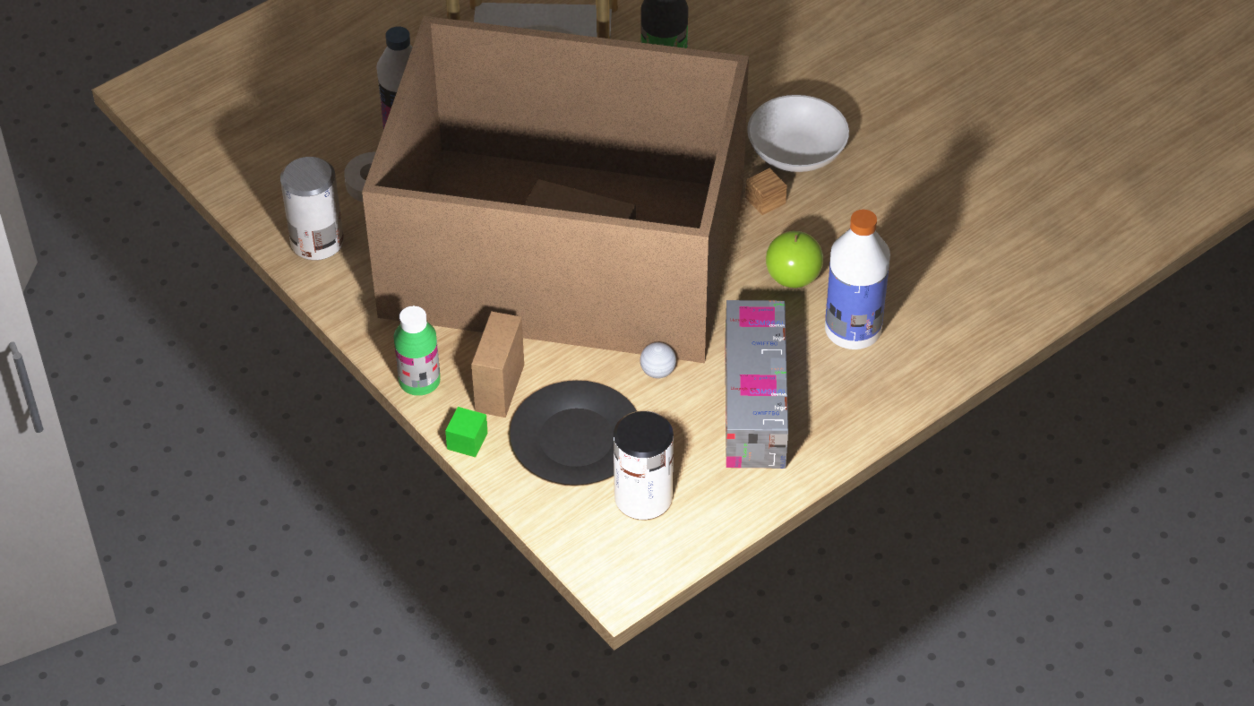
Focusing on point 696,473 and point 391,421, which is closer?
point 696,473

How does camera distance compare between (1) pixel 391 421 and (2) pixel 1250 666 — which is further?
(1) pixel 391 421

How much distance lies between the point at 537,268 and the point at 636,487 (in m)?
0.299

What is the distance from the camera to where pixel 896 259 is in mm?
3090

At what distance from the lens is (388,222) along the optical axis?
2.897 m

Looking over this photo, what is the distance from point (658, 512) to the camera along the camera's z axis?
2.829 metres

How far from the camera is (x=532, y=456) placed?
2881 millimetres

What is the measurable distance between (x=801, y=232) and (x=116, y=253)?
1411 millimetres

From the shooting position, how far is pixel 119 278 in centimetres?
397.4

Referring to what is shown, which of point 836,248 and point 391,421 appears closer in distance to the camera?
point 836,248

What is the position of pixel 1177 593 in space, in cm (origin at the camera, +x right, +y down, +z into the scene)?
(78.4, 34.2, 357.6)

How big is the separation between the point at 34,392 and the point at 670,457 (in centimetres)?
87.3

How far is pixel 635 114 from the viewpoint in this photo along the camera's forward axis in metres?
3.099

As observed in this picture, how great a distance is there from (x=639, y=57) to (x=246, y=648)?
1069 millimetres

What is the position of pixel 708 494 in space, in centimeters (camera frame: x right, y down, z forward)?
(9.3, 16.1, 285.9)

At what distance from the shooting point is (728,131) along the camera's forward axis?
9.593ft

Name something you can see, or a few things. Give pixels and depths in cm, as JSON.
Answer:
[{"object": "block", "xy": [467, 432], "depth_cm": 287.4}, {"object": "box", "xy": [498, 364], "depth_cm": 286.9}]

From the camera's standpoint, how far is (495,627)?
3544 millimetres
